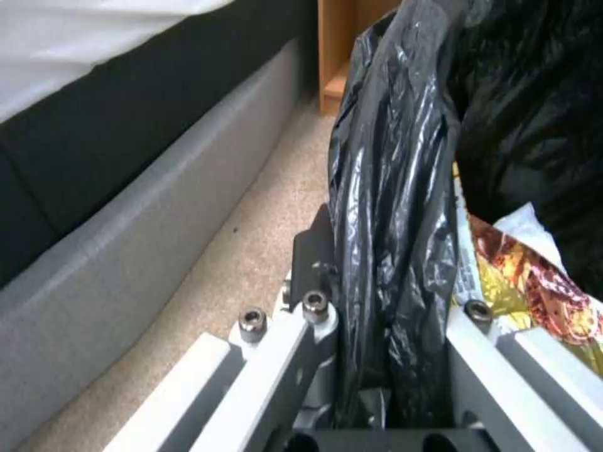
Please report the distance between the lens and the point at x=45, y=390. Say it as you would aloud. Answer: Forty-one centimetres
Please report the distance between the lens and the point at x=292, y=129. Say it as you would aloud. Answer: Eighty-nine centimetres
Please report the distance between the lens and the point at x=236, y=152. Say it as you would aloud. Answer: Sixty-five centimetres
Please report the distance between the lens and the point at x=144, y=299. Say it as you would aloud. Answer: Fifty centimetres
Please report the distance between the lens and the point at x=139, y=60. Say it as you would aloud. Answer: Forty-two centimetres
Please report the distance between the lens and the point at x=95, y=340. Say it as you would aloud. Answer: Forty-four centimetres
